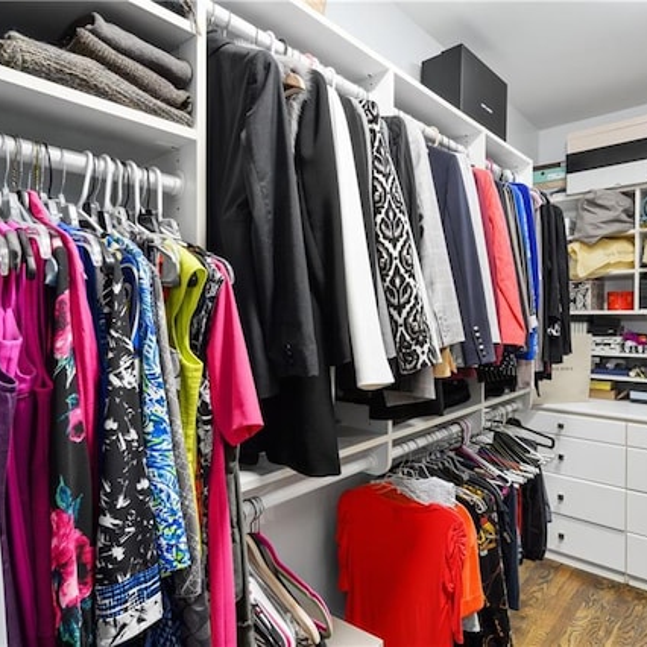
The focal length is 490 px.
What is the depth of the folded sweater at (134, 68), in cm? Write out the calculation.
Opposite edges: (73, 36), (190, 104)
Actual size: about 23.6 cm
Apparent size = sqrt((190 - 73)^2 + (104 - 36)^2) = 135 px
Distance from the camera = focal length * actual size / apparent size = 490 * 23.6 / 135 = 85.7 cm
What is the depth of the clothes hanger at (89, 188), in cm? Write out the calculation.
Opposite edges: (90, 152), (88, 228)
Actual size: about 12.8 cm
Apparent size = sqrt((90 - 88)^2 + (228 - 152)^2) = 76 px
Distance from the camera = focal length * actual size / apparent size = 490 * 12.8 / 76 = 82.5 cm
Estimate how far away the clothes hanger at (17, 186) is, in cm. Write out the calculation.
Opposite edges: (15, 140), (28, 272)
Actual size: about 19.2 cm
Apparent size = sqrt((28 - 15)^2 + (272 - 140)^2) = 133 px
Distance from the camera = focal length * actual size / apparent size = 490 * 19.2 / 133 = 70.7 cm
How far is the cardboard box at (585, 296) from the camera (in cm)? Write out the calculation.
Opposite edges: (569, 294), (605, 294)
Actual size: about 20.5 cm
Apparent size = 605 - 569 = 36 px
Distance from the camera = focal length * actual size / apparent size = 490 * 20.5 / 36 = 279.0 cm
